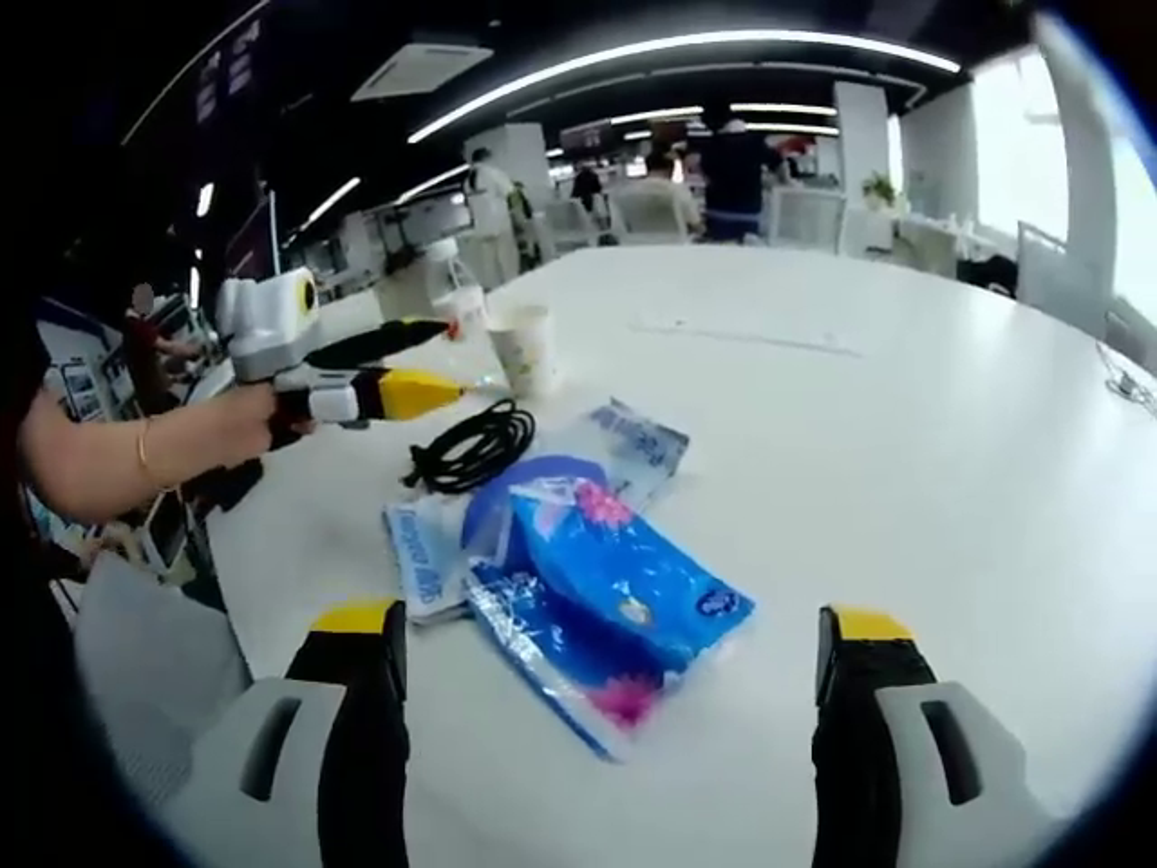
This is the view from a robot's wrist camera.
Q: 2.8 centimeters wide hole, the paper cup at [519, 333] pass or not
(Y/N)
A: N.
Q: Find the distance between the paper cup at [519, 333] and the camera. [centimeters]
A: I'd estimate 34.2 centimeters.
